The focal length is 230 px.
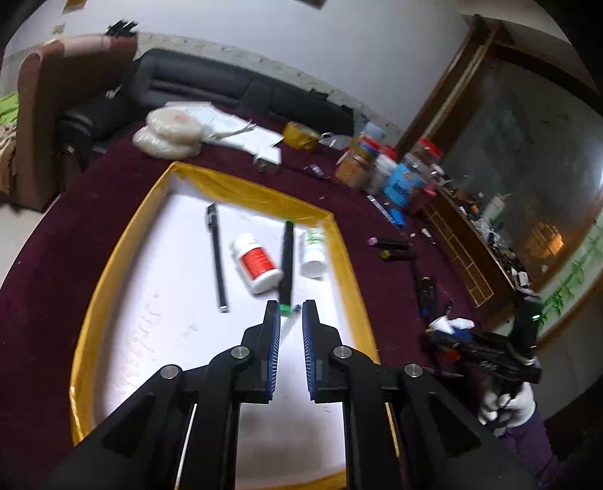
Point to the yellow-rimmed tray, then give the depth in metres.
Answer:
(241,187), 0.281 metres

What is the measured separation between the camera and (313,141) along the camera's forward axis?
0.60m

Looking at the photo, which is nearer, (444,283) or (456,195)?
(444,283)

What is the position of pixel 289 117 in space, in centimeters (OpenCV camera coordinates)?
(-0.5, -86.8, 137.7)

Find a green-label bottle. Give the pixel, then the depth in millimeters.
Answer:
(314,251), 267 millimeters

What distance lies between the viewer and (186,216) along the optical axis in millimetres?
250

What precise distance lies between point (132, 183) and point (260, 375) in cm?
28.6

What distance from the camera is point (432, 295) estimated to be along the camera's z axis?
1.270 ft

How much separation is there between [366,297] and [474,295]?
3.366ft

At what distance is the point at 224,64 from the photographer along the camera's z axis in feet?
3.63

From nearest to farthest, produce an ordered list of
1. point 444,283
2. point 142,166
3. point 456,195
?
point 142,166 < point 444,283 < point 456,195

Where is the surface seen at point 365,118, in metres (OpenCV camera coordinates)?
(0.599, -1.028, 1.568)

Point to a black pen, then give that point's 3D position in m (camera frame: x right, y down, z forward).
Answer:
[217,260], at (-0.072, 0.012, 0.223)

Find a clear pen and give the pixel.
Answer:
[288, 323]

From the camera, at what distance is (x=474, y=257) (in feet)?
3.00

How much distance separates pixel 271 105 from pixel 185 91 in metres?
0.57

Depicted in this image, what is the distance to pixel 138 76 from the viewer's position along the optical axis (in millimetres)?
912

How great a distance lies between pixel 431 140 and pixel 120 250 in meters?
1.85

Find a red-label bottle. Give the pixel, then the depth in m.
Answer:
(256, 264), 0.214 m

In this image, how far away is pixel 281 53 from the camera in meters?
1.22

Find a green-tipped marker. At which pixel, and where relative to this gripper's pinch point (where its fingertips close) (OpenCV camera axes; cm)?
(287, 264), offset (-0.2, -1.7, 12.5)

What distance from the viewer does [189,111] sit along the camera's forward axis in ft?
1.43

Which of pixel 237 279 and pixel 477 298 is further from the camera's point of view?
pixel 477 298
